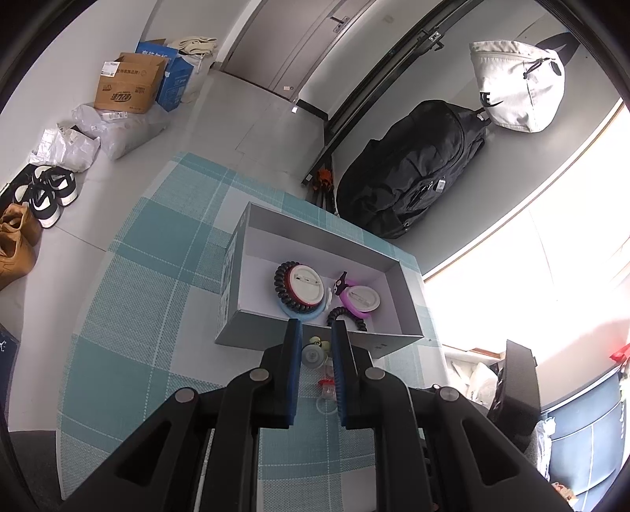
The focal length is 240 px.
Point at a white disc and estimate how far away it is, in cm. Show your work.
Pixel: (307, 286)
Edge pixels: (293, 268), (319, 302)
Size in the image = √((319 − 293)² + (302 − 268)²) = 43 px
Actual size ≈ 4.2 cm
Depth = focal length × actual size ÷ size in the image = 240 × 4.2 ÷ 43 = 23.4 cm
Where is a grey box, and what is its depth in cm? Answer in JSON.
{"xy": [267, 239], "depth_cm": 22.0}
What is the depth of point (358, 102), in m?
1.659
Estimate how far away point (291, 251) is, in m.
0.236
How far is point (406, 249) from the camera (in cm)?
61.4
